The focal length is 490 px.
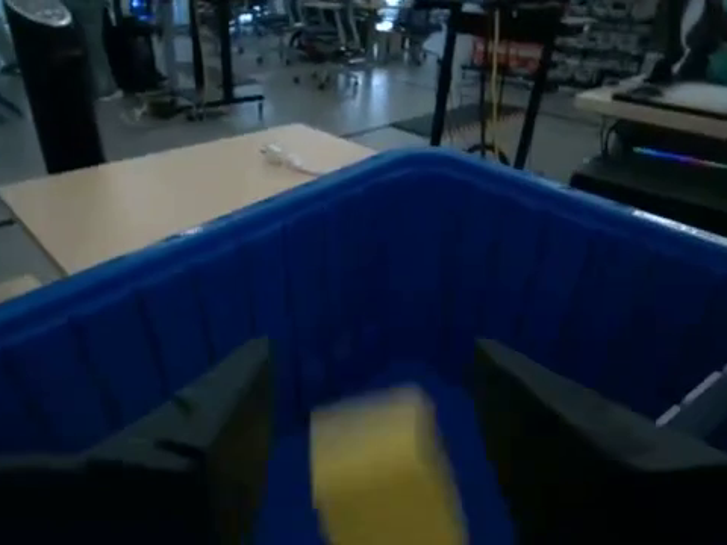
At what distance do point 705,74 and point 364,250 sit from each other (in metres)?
2.56

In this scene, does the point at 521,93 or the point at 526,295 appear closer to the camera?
the point at 526,295

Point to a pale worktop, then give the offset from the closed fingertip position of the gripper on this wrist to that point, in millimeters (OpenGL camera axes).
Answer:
(158, 189), offset (-378, 171, -762)

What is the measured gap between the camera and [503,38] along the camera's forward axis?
2.15 meters

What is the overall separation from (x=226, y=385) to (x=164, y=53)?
158.09 inches

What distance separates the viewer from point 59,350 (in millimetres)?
225

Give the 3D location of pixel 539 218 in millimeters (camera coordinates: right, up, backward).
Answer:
(119, 37, -346)

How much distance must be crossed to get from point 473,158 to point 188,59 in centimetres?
400.0

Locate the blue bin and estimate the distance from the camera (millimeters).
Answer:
(135, 348), 257 millimeters

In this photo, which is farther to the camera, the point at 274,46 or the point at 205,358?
the point at 274,46

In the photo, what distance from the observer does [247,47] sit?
4414 mm

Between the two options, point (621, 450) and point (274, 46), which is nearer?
point (621, 450)

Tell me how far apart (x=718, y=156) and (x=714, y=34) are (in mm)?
714

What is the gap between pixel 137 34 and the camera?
132.22 inches

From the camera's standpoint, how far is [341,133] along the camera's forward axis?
10.581 ft

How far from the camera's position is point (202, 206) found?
2.704 feet

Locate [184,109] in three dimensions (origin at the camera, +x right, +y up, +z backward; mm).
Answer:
(-1257, 1140, -3336)

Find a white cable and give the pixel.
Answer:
(283,155)

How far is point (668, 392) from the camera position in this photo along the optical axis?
0.34 meters

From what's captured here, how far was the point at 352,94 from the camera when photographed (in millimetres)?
4086

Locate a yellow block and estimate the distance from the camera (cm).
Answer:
[379, 460], 8.8 cm
